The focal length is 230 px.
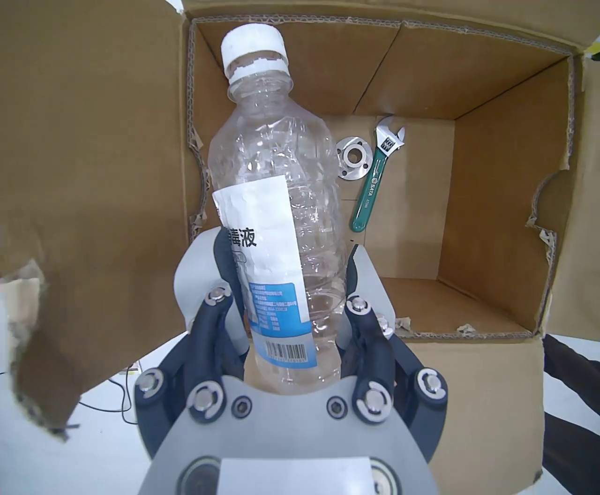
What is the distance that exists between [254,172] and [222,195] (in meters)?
0.019

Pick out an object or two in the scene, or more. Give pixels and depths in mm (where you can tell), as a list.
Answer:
- clear plastic bottle (276, 186)
- round metal flange (356, 158): 299 mm
- green-handled adjustable wrench (377, 173): 294 mm

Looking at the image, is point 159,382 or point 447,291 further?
point 447,291

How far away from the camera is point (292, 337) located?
0.354ft

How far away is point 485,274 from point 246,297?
0.261 metres

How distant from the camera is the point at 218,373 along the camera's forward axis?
0.223ft

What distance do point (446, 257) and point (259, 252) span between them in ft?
1.004

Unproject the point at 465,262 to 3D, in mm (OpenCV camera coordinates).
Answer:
(211, 14, 266)

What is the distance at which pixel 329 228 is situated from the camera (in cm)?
10.1

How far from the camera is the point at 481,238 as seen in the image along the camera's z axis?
0.240 metres

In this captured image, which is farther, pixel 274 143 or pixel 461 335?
pixel 461 335

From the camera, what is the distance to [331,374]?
0.118 metres

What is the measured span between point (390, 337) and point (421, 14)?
19.8cm

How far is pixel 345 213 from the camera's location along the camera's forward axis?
0.321 m

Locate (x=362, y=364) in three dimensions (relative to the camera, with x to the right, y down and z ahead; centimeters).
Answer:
(2.3, 3.7, 7.1)

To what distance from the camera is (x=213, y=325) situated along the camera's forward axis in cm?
8.0

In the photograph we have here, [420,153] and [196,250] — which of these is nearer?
[196,250]

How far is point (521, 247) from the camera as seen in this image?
190mm
